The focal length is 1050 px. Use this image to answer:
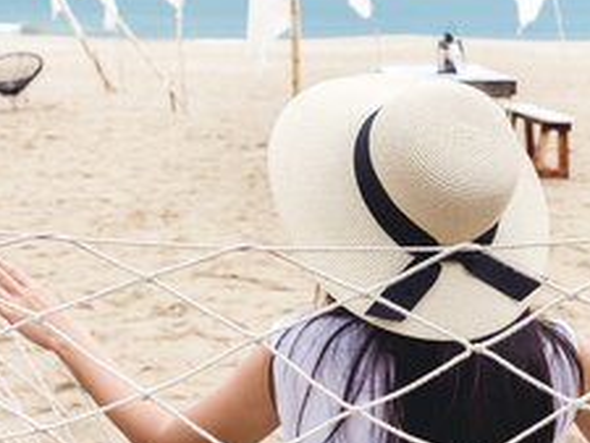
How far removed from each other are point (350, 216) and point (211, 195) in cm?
418

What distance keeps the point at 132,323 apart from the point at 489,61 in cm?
1172

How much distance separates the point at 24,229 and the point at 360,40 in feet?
50.3

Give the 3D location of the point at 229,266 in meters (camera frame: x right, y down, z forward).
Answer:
(-0.22, 0.15, 3.68)

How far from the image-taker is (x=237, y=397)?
1.04m

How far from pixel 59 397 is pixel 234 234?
186 cm

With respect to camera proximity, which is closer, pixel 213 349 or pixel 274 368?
pixel 274 368

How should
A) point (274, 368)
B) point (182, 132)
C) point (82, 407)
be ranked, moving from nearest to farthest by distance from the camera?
point (274, 368), point (82, 407), point (182, 132)

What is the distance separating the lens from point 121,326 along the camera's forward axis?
9.99 ft

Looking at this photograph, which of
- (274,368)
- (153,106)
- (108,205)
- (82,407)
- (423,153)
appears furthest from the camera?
(153,106)

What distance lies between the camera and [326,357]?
984mm

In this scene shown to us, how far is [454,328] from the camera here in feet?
2.96

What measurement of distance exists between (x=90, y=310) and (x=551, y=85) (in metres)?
8.18

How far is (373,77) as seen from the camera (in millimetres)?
1019

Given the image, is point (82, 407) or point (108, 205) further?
point (108, 205)

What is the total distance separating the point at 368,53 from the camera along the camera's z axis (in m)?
15.5

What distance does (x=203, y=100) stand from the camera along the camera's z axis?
9.08 meters

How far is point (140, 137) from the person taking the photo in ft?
22.6

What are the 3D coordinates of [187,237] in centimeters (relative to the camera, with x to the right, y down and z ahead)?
(-43, 6, 434)

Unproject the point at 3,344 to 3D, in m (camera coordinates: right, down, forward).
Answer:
(-0.75, 0.32, 2.84)

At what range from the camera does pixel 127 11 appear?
152 ft

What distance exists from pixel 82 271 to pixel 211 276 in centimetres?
47

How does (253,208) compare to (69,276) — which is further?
(253,208)
